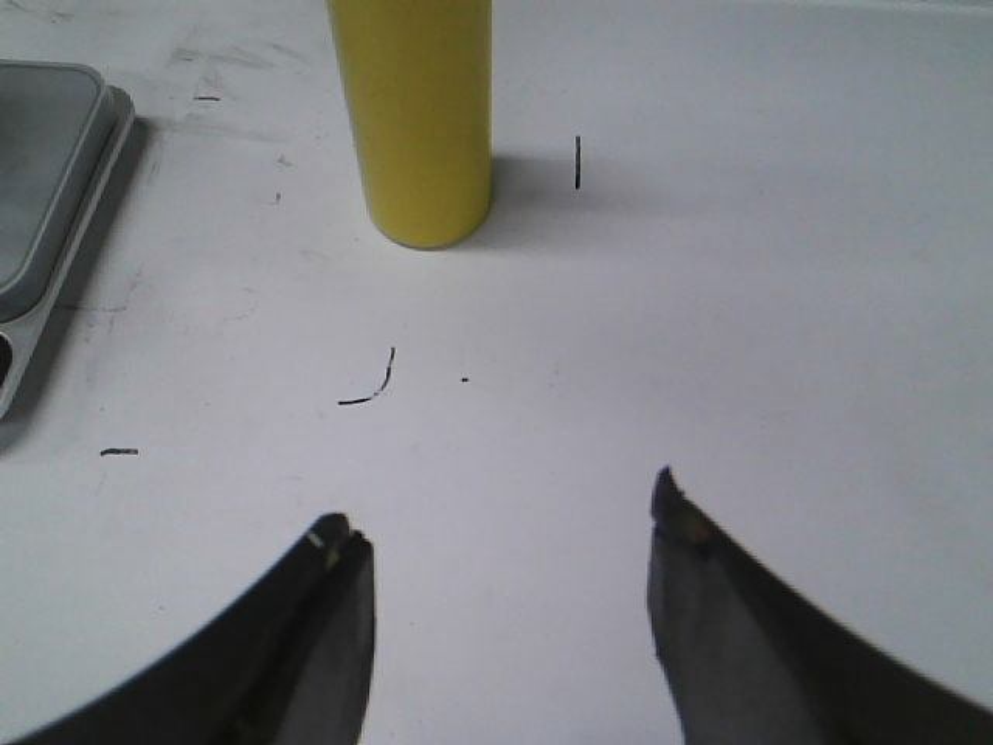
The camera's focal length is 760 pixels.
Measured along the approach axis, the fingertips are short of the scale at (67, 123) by 284 mm.
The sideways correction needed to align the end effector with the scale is 208 mm to the left.
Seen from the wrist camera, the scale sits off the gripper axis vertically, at 45 mm up.
